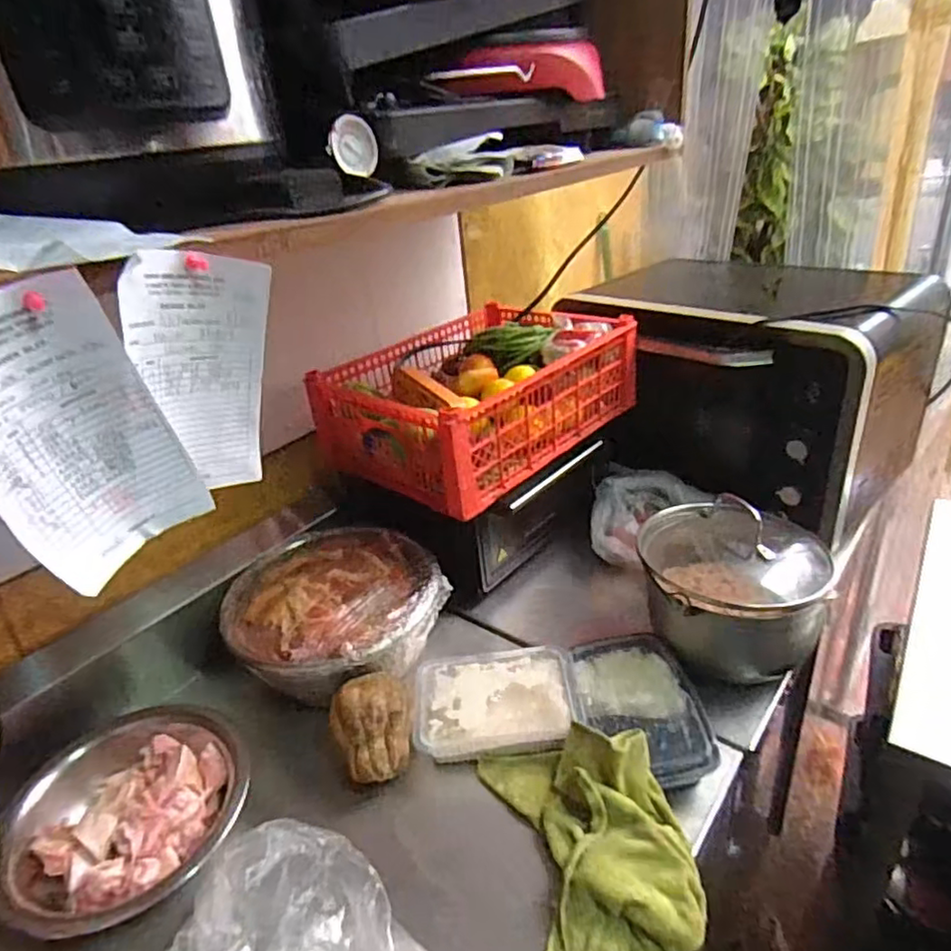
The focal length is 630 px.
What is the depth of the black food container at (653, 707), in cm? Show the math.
Edge pixels: (595, 642), (689, 787)
Physical size ≈ 20.7 cm
Size in pixels = √((689 − 595)² + (787 − 642)²) = 173 px
Depth = focal length × physical size / size in pixels = 630 × 20.7 / 173 = 75.4 cm
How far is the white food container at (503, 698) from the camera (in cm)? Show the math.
Edge pixels: (413, 716), (571, 694)
Physical size ≈ 19.8 cm
Size in pixels = √((571 − 413)² + (716 − 694)²) = 160 px
Depth = focal length × physical size / size in pixels = 630 × 19.8 / 160 = 78.0 cm
